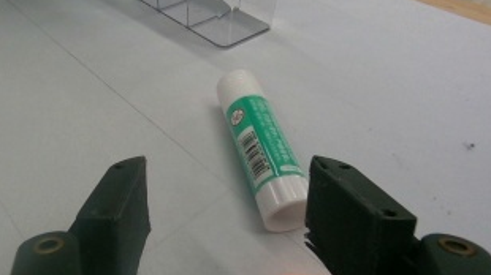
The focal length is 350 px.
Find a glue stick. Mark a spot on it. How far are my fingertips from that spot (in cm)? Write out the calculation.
Where the fingertips would meet: at (224, 183), depth ≈ 11.2 cm
Glue stick: at (276, 176), depth ≈ 15.3 cm
Ahead = object depth - fingertip depth = 15.3 - 11.2 = 4.1 cm
Right of the fingertips ≈ 2.6 cm
Down from the fingertips ≈ -0.1 cm
Distance = √(ahead² + right² + down²) = √(4.1² + 2.6² + (-0.1)²) = 4.9 cm
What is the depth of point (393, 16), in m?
0.308
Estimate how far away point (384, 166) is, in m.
0.190
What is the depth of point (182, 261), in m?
0.152
